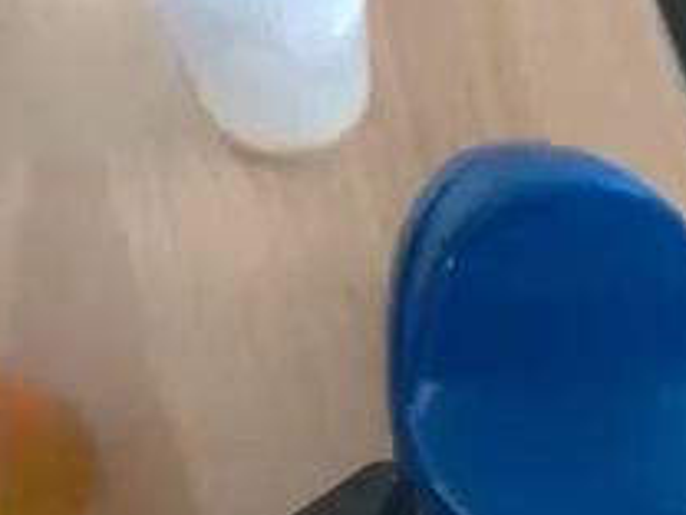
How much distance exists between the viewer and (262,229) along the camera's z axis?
21.5cm

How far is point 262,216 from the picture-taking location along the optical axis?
21.5 cm

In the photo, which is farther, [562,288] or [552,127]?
[552,127]

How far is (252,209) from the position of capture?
216 millimetres

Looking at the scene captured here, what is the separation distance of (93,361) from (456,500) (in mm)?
115

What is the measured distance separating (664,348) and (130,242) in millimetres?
128

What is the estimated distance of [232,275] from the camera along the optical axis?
21.3cm

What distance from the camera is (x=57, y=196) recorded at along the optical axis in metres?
0.22

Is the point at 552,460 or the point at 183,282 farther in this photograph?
the point at 183,282

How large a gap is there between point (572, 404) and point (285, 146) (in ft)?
0.37

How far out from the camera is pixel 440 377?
0.370 feet

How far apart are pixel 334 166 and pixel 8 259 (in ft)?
0.20

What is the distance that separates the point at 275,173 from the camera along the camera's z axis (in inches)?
8.57

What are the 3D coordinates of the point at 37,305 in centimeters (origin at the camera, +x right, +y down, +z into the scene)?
(-5.5, 0.9, 21.3)

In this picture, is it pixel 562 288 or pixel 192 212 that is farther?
pixel 192 212

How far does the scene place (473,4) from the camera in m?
0.23

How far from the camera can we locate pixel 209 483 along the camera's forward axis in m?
0.20

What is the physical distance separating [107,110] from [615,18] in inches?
4.10

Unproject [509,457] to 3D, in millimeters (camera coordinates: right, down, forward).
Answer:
(17, 21, 110)

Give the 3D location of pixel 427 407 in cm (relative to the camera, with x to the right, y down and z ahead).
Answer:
(0.9, 1.6, 11.2)

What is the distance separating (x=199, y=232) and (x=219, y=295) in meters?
0.01
